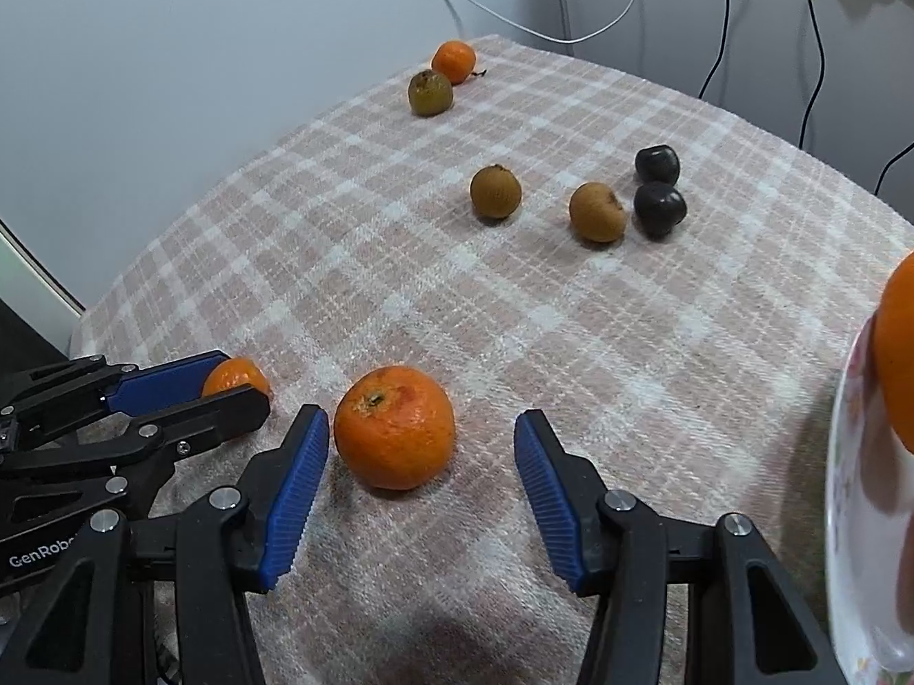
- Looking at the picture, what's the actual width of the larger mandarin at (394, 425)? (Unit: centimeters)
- I'd estimate 3.8 cm.
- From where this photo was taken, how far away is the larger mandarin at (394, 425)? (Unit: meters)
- Looks like 0.118 m.
